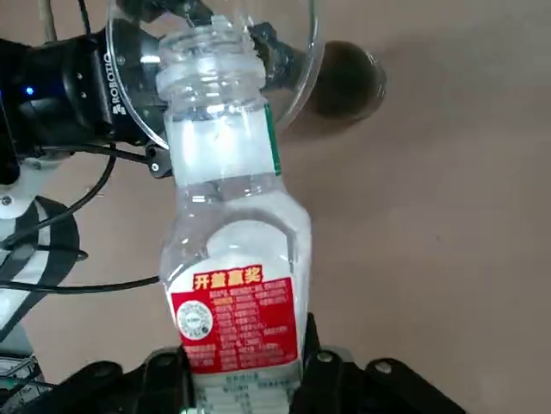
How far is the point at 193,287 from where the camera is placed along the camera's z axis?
10.8cm

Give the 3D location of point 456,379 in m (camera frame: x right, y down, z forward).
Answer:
(0.291, 0.276, 0.534)

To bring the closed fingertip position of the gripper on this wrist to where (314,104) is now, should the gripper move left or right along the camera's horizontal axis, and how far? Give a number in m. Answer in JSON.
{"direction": "right", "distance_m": 0.050}

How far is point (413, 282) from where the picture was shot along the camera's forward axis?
521mm

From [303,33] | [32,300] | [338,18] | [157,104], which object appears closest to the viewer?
[303,33]

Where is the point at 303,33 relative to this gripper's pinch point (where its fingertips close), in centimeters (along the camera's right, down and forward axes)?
(2.2, -14.4, 1.4)

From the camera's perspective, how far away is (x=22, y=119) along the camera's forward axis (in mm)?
212

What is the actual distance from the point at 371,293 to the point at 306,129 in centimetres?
29.0

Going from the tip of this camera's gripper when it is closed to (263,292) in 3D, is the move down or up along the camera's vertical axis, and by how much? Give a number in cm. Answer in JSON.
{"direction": "up", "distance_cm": 2.8}

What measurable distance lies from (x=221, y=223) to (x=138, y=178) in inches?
25.43

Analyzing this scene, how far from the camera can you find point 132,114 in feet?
0.651

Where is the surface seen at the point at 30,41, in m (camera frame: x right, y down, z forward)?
(-0.531, -0.359, 0.715)

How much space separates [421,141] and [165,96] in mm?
425

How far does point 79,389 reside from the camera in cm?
9.4

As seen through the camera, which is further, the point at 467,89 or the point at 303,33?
the point at 467,89

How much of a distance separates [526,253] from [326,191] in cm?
28.8

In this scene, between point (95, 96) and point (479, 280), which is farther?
point (479, 280)

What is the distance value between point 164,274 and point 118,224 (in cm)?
71.6

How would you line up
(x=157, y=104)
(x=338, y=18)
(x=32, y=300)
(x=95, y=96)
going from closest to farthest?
(x=157, y=104), (x=95, y=96), (x=32, y=300), (x=338, y=18)

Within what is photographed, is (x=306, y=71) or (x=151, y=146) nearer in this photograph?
(x=306, y=71)

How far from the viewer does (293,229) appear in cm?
11.4

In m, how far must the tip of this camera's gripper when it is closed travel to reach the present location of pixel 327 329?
0.491

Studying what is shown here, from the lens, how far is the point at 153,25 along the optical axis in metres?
0.181

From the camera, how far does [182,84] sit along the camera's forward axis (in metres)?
0.114

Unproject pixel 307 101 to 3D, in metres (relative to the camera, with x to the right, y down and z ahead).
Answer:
(0.034, -0.118, 0.367)

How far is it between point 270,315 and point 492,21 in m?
0.470

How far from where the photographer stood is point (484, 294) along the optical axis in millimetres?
484
